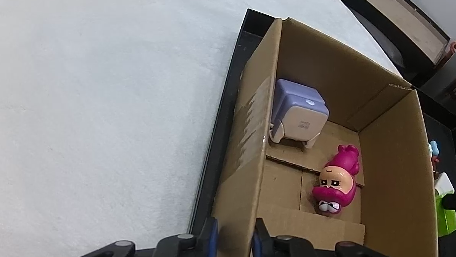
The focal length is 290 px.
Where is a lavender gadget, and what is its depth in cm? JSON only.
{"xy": [300, 112], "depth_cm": 22.8}
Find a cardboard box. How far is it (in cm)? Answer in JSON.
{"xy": [368, 88], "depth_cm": 24.3}
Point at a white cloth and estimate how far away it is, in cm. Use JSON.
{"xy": [80, 66], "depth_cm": 24.4}
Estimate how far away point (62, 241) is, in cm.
17.8
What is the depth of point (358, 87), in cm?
24.6
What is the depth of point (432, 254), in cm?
16.6
